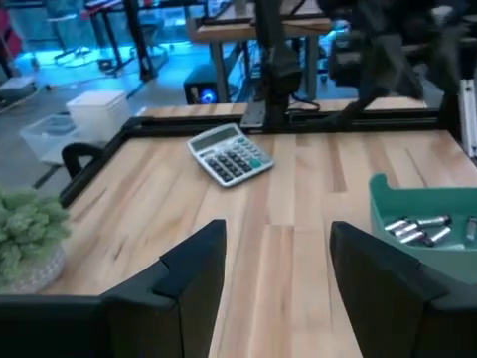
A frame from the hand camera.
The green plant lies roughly 39 centimetres from the fingertips.
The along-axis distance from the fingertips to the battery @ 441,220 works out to 31 centimetres.
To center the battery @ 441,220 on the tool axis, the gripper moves 26 centimetres right and 15 centimetres down.
